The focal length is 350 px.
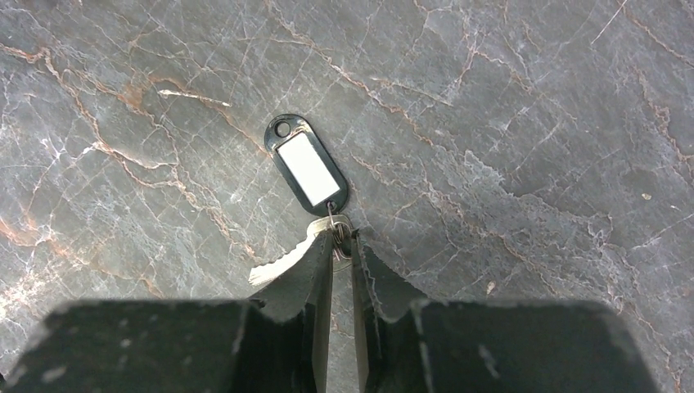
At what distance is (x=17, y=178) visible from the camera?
166mm

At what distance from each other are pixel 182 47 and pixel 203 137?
4.1 centimetres

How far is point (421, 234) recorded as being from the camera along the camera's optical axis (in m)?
0.15

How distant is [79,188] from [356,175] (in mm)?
130

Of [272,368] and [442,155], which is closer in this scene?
[272,368]

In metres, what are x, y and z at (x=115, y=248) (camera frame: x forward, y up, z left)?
(0.165, -0.024, 0.108)

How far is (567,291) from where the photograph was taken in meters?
0.15

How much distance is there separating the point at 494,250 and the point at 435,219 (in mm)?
29

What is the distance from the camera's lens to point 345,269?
0.16 meters

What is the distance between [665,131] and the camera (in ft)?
0.47

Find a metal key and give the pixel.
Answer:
(282, 260)

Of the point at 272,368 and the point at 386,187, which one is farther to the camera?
the point at 386,187

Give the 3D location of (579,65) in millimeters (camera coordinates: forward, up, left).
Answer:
(145, 55, -97)

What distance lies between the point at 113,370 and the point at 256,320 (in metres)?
0.01

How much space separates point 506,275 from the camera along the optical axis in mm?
154

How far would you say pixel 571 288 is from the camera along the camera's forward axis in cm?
15.2

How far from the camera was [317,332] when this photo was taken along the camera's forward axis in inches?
3.48
